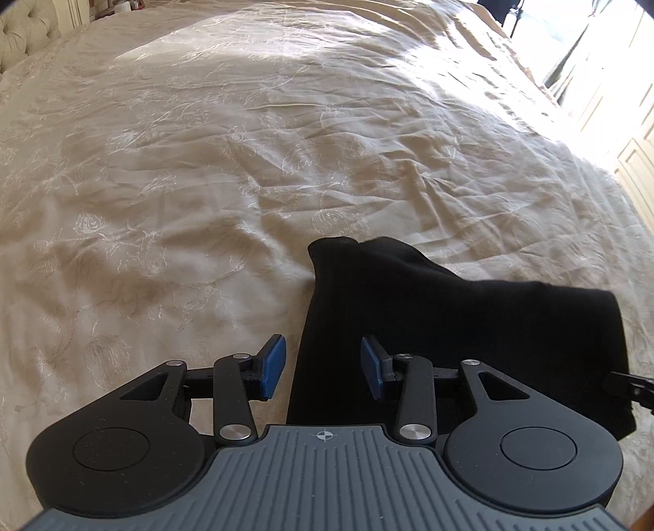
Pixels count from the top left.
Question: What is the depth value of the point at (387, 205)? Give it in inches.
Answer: 12.9

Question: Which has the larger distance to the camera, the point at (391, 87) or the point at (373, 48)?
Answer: point at (373, 48)

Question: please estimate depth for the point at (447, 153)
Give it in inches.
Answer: 15.1

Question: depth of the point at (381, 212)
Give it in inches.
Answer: 12.6

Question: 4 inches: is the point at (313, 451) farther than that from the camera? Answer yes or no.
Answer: no

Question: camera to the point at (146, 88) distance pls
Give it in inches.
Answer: 16.8

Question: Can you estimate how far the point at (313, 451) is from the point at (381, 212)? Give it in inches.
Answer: 11.5

